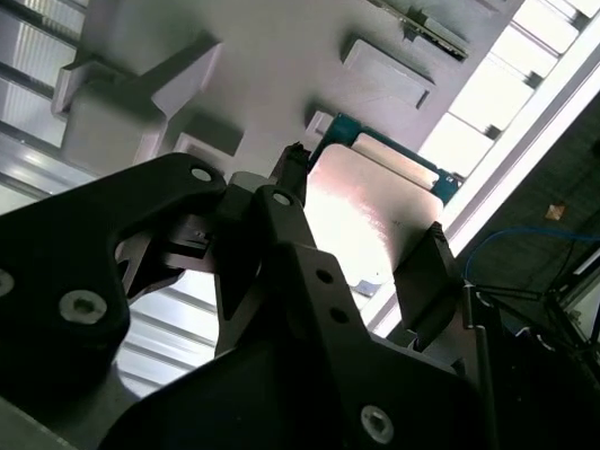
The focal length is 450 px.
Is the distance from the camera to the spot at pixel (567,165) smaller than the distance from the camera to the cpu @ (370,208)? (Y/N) N
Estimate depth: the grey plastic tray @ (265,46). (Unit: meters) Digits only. 0.269
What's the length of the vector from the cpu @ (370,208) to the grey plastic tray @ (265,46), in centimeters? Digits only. 16.6
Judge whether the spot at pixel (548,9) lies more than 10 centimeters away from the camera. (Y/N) Y
